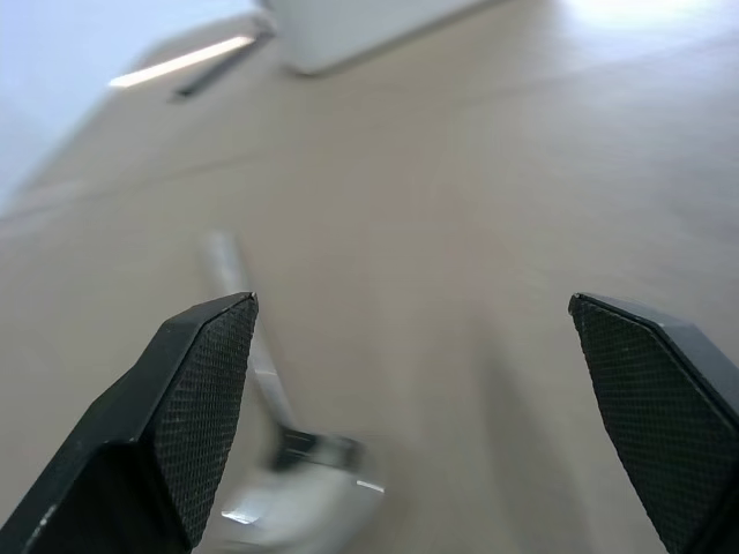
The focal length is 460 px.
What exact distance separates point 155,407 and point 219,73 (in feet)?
1.497

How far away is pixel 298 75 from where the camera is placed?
0.367 meters

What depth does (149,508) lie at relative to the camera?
61mm

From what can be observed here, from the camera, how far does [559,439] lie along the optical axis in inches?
4.19

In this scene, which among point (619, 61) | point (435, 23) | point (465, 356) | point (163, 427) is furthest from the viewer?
point (435, 23)

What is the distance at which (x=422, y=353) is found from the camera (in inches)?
5.41

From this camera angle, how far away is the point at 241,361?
0.093m

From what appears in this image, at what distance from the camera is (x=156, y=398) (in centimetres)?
6.2

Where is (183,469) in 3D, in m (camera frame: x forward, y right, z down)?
(0.065, -0.027, 0.028)

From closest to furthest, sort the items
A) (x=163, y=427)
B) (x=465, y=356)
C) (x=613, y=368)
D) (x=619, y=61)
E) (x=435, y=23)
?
(x=163, y=427) → (x=613, y=368) → (x=465, y=356) → (x=619, y=61) → (x=435, y=23)

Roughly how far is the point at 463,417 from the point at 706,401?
0.210 ft

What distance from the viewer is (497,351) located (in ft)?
0.426

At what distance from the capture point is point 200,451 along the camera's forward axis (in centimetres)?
7.0

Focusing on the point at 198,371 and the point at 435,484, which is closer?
the point at 198,371

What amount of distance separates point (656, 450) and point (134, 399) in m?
0.081

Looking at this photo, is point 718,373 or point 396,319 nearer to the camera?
point 718,373

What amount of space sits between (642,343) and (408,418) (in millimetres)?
66

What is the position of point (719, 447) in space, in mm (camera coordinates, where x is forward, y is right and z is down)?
(61, 47, 23)

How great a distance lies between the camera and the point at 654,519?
7.2 centimetres

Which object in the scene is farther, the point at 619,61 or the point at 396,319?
the point at 619,61

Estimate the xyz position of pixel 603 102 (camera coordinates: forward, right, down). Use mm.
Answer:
(200, 103, -77)

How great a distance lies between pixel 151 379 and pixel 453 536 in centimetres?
7.5

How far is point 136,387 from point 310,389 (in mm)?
79
